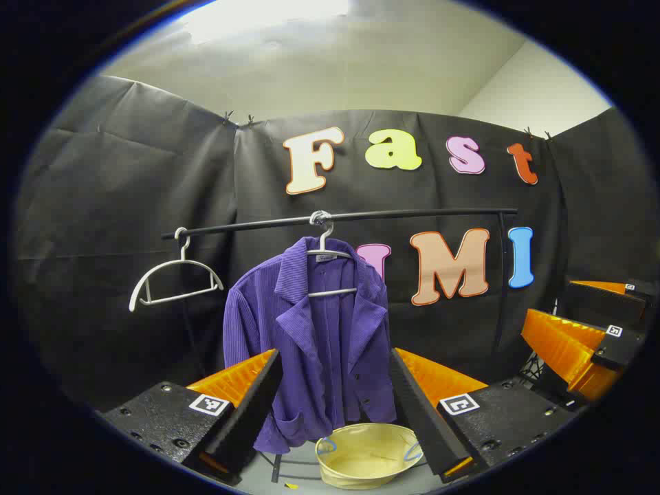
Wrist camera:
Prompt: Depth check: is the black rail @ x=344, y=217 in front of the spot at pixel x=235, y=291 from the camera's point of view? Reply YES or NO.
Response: NO

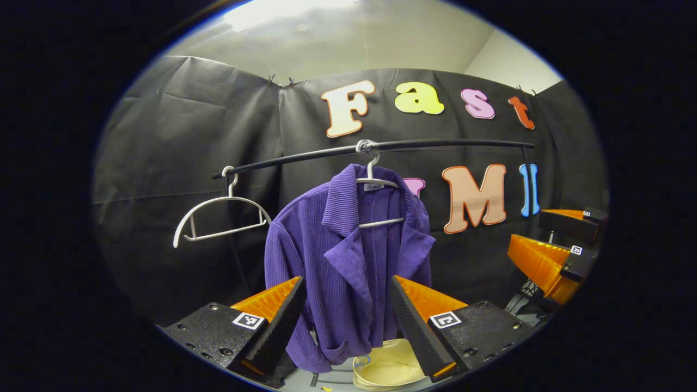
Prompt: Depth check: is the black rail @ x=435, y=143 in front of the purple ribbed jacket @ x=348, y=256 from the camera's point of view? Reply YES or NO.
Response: NO

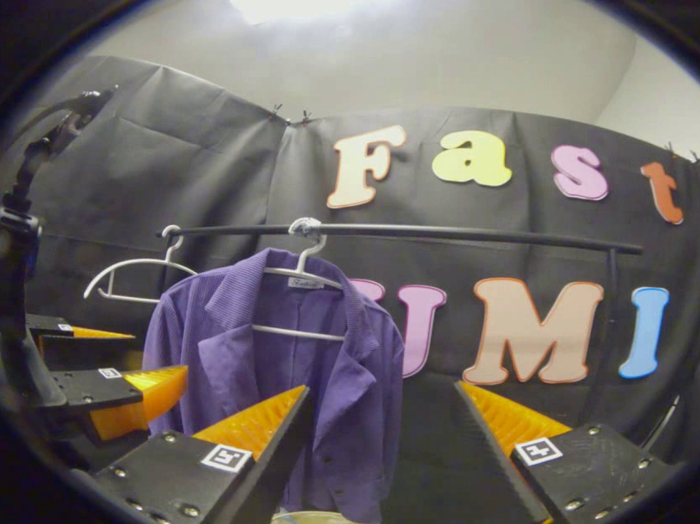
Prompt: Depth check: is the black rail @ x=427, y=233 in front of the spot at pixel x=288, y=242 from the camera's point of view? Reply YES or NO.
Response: YES

